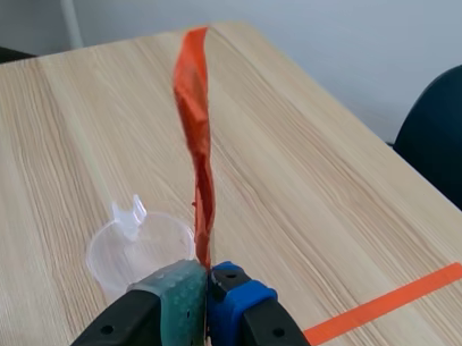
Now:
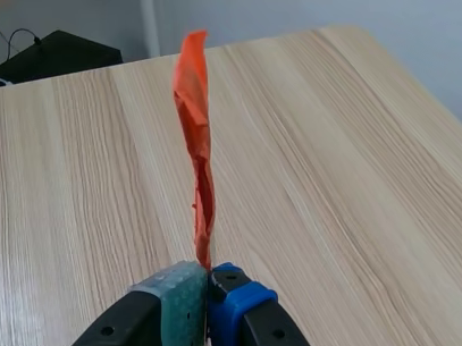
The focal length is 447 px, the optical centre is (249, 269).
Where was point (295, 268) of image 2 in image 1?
[190, 187]
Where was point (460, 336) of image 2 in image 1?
[308, 220]
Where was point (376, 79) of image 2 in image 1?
[255, 59]
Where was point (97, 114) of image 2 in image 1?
[29, 93]
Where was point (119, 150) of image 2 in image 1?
[50, 117]
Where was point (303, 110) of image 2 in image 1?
hidden
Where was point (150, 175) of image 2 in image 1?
[76, 133]
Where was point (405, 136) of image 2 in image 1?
[276, 97]
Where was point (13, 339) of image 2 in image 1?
out of view
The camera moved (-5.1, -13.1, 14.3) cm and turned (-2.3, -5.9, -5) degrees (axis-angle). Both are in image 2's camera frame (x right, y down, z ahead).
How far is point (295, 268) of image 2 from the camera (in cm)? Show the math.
In image 1: (190, 187)
Lens distortion: small
Corrected for the turn = (190, 187) rotated by (2.3, 5.9, 5) degrees = (244, 166)
Parallax in y = 166 - 268 = -102 px
Pixels from centre = 166 - 269 = -103 px
Depth = (focal length * move down - pixels from centre * move ahead) / parallax = (447 * (-13.1) - (-103) * 14.3) / (-102) = (-5855.7 - (-1472.9)) / (-102) = -4382.8 / (-102) = 43.0 cm
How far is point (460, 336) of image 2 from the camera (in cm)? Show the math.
In image 1: (308, 220)
Lens distortion: small
Corrected for the turn = (308, 220) rotated by (2.3, 5.9, 5) degrees = (361, 208)
Parallax in y = 208 - 336 = -128 px
Pixels from centre = 208 - 269 = -61 px
Depth = (focal length * move down - pixels from centre * move ahead) / parallax = (447 * (-13.1) - (-61) * 14.3) / (-128) = (-5855.7 - (-872.3)) / (-128) = -4983.4 / (-128) = 38.9 cm
